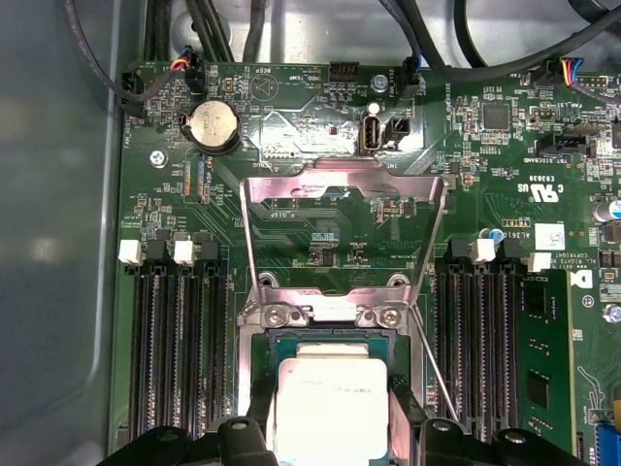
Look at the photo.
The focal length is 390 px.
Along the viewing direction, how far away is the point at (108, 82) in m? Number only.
0.142

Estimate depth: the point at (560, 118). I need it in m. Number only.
0.170

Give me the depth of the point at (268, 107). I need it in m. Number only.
0.167

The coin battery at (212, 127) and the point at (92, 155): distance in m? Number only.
0.047

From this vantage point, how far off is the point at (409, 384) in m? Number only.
0.157

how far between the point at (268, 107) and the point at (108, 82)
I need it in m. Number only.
0.062

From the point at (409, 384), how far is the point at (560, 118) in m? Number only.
0.134

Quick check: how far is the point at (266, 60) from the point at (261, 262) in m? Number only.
0.098

